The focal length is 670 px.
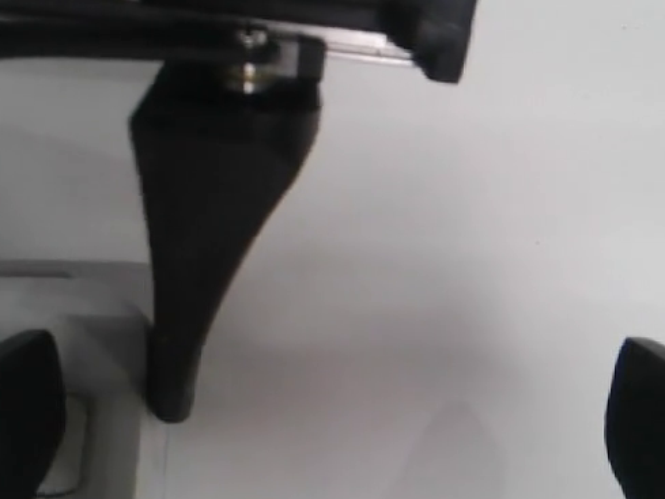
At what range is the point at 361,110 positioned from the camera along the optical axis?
0.18 m

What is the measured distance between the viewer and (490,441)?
15.3 cm

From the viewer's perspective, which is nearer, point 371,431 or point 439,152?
point 371,431

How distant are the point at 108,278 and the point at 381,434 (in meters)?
0.07

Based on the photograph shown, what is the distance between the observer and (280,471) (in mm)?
149

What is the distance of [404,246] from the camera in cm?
16.6

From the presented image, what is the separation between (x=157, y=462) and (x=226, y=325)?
0.03m

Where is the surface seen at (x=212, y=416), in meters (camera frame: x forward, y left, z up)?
(0.152, 0.027, -0.038)

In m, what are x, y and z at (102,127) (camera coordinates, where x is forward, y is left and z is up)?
(0.172, 0.059, 0.032)

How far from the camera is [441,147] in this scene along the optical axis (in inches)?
6.90

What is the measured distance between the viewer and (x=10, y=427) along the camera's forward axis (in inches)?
4.14

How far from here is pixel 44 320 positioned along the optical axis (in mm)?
129

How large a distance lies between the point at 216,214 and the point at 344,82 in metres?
0.10

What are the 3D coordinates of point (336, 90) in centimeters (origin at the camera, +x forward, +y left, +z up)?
(17.9, -0.1, 4.3)

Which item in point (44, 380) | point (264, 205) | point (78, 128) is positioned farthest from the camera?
point (78, 128)

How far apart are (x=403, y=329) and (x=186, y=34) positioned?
0.10 metres

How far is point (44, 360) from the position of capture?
0.377 feet

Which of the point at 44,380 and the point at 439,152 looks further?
the point at 439,152

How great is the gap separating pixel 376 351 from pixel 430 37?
0.272 feet

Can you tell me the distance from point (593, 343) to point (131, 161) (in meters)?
0.12

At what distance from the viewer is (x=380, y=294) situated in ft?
0.53

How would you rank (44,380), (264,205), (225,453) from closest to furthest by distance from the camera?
(264,205), (44,380), (225,453)

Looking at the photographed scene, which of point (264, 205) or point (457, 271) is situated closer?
point (264, 205)
